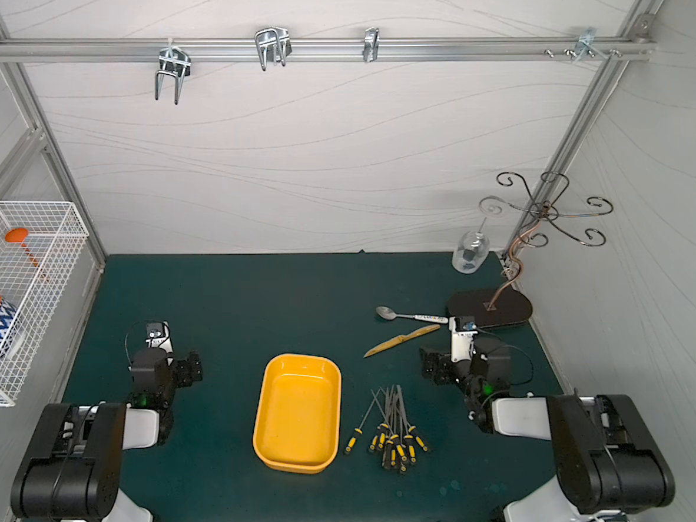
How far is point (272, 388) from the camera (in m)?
0.962
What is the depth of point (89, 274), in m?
1.223
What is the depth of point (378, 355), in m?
1.033
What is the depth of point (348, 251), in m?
1.232
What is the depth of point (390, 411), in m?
0.924
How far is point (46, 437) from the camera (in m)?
0.486
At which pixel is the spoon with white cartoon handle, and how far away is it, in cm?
(381, 311), 109.5 cm
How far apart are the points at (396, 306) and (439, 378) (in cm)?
27.3
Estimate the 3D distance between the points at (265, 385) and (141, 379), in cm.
27.2
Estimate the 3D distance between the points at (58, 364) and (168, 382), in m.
0.448
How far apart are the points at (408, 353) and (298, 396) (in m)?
0.291
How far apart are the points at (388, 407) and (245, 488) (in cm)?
34.1
